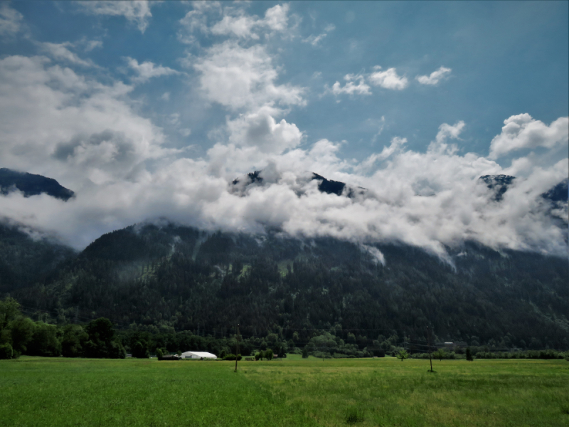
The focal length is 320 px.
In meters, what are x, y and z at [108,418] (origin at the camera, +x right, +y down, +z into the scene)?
(-12.50, 14.52, 22.61)

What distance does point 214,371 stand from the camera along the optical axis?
68312 mm

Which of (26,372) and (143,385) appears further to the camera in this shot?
(26,372)

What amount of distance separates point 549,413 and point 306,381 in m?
30.5

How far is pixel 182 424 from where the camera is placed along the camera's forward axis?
21.8 metres

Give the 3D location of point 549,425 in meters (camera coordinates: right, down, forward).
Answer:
(18.99, 15.17, 22.83)

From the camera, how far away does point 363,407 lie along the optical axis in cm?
2869

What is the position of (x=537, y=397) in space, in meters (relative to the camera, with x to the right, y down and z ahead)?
(27.02, 19.65, 34.03)

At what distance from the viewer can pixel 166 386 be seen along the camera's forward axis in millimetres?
40906

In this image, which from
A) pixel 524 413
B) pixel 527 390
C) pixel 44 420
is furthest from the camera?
pixel 527 390

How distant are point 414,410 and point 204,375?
4250 centimetres

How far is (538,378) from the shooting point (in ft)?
165

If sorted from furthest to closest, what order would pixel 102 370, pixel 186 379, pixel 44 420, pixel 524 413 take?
pixel 102 370 → pixel 186 379 → pixel 524 413 → pixel 44 420

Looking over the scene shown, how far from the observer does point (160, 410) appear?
25.9 metres

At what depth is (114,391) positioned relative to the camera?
112 ft

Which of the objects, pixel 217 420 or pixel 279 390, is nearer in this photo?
pixel 217 420

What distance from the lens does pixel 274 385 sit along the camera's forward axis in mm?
45469

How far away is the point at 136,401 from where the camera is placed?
29.4 meters

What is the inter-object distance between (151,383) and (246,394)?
629 inches

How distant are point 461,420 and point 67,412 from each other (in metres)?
29.8

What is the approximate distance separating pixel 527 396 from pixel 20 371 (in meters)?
73.2

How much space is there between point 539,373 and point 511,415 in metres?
44.4
